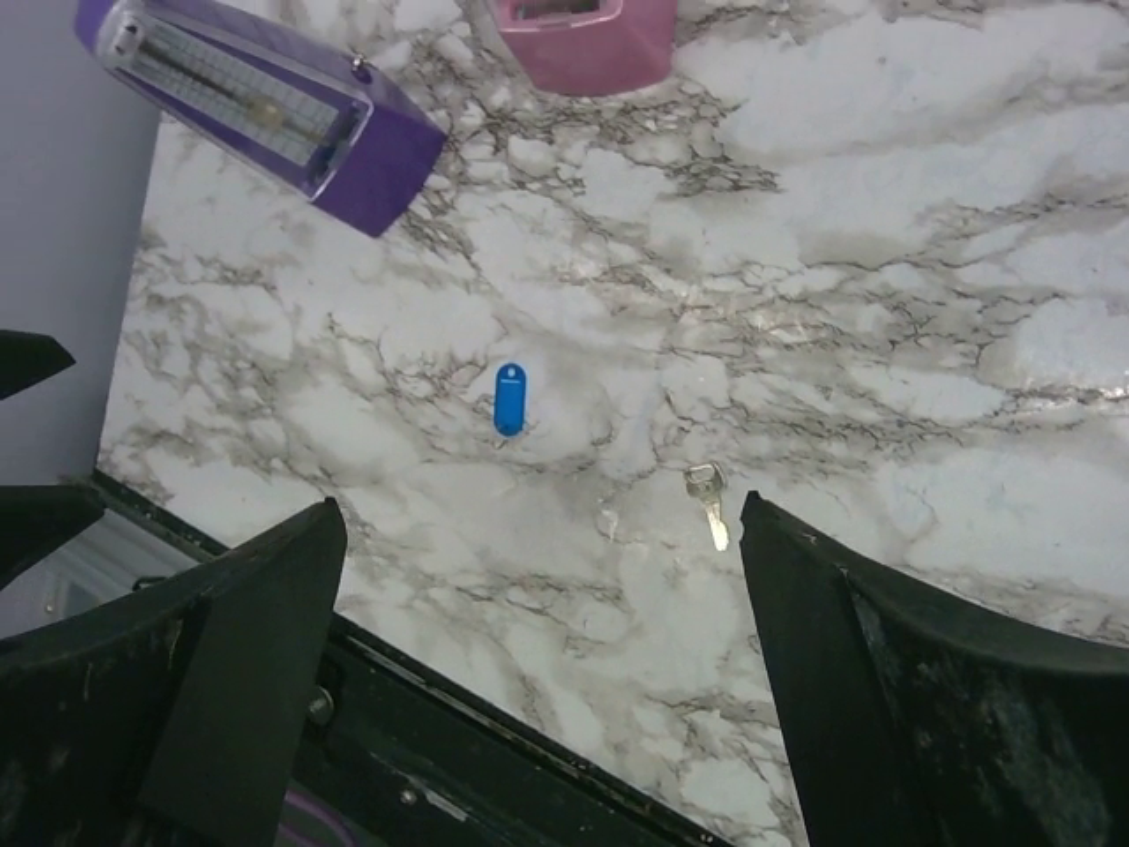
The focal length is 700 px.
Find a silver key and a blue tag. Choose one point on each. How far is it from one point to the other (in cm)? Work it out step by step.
Silver key: at (702, 477), depth ≈ 41.9 cm
Blue tag: at (512, 378), depth ≈ 46.9 cm
Gap across the image ≈ 13.5 cm
Depth gap = 46.9 - 41.9 = 5.0 cm
Straight-line distance = sqrt(gap across the image^2 + depth gap^2) = sqrt(13.5^2 + 5.0^2) = 14.4 cm
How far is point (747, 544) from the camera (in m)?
0.147
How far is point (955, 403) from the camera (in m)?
0.360
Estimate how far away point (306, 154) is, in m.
0.441
